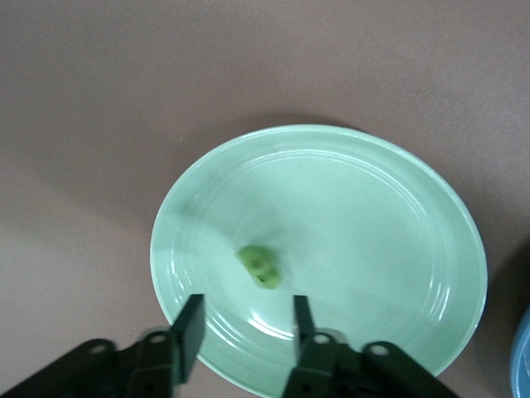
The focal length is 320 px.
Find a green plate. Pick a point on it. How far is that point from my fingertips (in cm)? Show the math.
Where the fingertips would meet: at (247, 324), depth ~ 16.4 cm
Green plate: at (368, 234), depth ~ 19.6 cm
Ahead = object depth - fingertip depth = 19.6 - 16.4 = 3.2 cm
Right of the fingertips ~ 7.2 cm
Down from the fingertips ~ -4.3 cm
Total distance = sqrt(ahead**2 + right**2 + down**2) = sqrt(3.2**2 + 7.2**2 + (-4.3)**2) = 9.0 cm
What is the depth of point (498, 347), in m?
0.213
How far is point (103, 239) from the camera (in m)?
0.241
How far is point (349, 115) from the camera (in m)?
0.178
